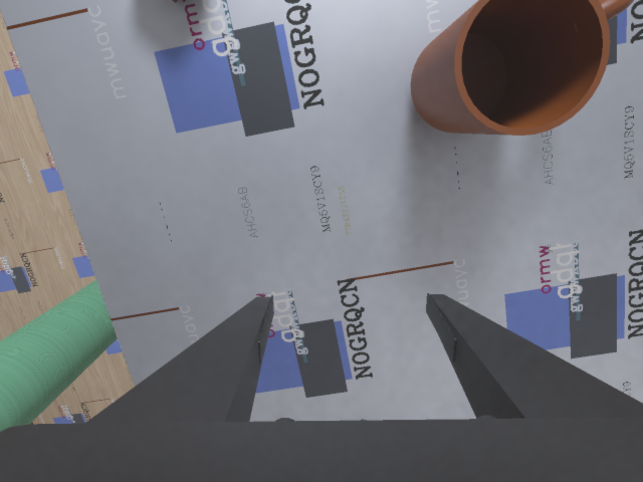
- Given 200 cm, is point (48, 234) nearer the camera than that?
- Yep
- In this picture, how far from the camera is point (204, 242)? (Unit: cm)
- About 31 cm
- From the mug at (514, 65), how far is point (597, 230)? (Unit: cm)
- About 14 cm
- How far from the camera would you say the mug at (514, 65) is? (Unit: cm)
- About 26 cm
